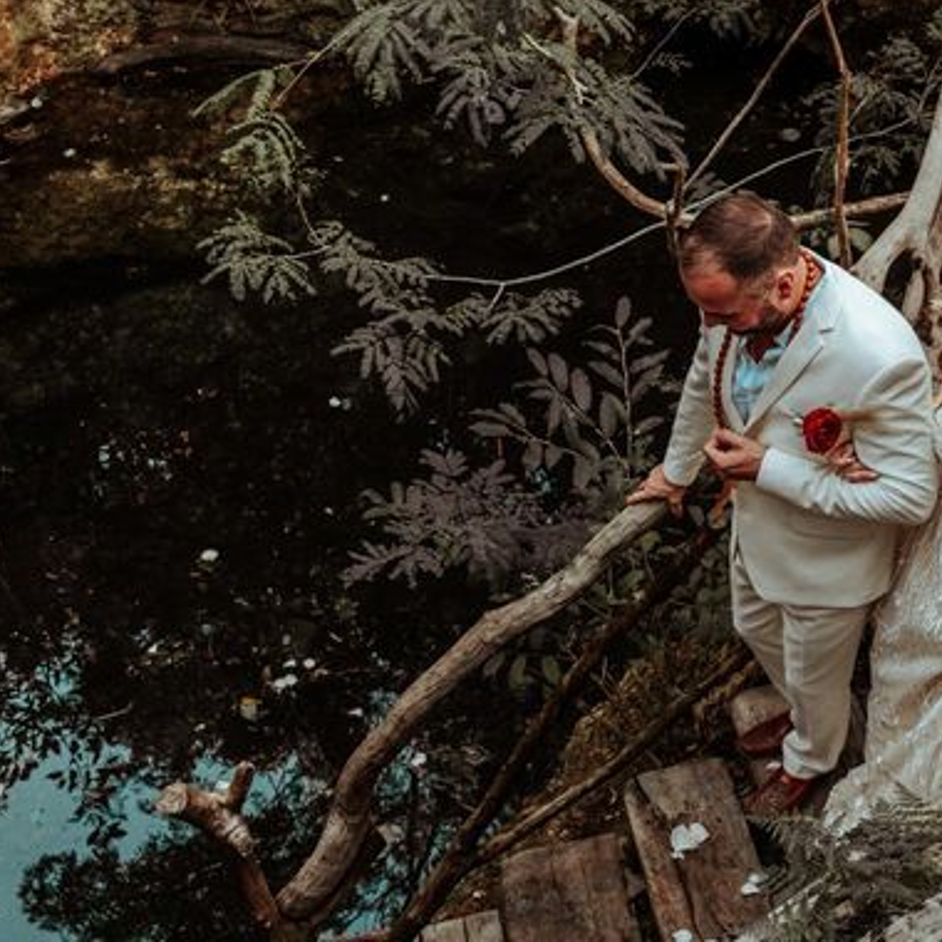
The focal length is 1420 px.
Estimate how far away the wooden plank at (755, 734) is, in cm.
390.2
